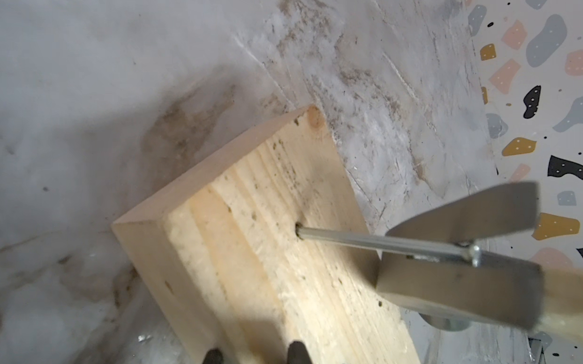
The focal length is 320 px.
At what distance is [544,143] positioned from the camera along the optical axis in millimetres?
528

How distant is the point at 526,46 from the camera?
0.52 m

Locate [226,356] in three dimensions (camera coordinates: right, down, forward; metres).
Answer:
(-0.019, 0.046, 0.087)

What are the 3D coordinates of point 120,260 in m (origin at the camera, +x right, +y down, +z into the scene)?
(-0.056, 0.024, 0.096)

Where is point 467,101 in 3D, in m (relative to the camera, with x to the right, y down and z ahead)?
(0.206, -0.091, 0.425)

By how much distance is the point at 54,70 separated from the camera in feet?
0.29

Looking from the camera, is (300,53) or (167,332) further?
(300,53)

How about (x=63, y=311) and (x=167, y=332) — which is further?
(x=167, y=332)

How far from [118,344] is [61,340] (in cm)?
1.7

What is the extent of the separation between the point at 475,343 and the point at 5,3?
1.368 feet

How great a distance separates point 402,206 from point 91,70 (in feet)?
0.74

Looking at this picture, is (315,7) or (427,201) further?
(427,201)

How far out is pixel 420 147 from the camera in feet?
0.98

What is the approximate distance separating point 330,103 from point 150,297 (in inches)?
5.68

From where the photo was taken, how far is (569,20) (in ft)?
1.60

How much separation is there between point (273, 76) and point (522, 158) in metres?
0.52

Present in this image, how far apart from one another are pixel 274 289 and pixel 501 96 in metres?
0.57

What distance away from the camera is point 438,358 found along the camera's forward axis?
0.890 ft

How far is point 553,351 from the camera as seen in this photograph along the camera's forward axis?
1.892ft

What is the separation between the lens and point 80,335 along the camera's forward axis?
0.278ft

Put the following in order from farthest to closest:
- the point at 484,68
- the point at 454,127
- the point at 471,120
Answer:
the point at 484,68, the point at 471,120, the point at 454,127

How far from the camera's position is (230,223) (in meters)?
0.08

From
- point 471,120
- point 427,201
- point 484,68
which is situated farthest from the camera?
point 484,68
